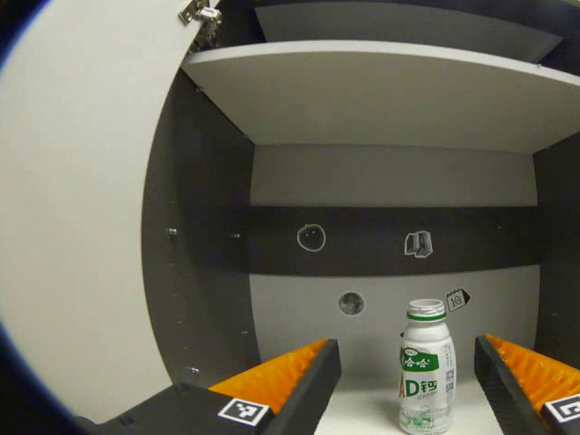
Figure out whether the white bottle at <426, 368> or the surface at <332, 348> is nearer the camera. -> The surface at <332, 348>
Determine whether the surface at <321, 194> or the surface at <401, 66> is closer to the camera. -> The surface at <401, 66>
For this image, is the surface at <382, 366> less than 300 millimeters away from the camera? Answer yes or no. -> No
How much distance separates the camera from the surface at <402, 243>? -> 417 millimeters
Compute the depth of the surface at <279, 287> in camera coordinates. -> 453 millimeters
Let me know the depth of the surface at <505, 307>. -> 373 millimeters
